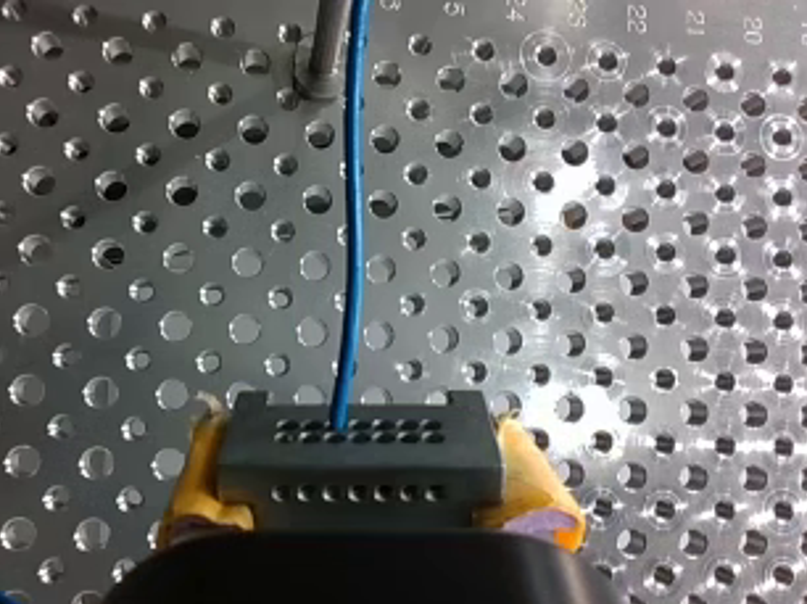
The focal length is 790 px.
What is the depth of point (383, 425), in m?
0.12
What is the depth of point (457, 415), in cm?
12.6
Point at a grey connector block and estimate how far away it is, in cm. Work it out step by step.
Pixel: (394, 476)
Edges: (219, 464), (499, 460)
Span in the image = √((499 - 219)² + (464 - 460)²) = 280 px
Actual span ≈ 4.1 cm
Depth = focal length · actual span / span in the image = 790 · 4.1 / 280 = 11.6 cm
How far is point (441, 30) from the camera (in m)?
0.25
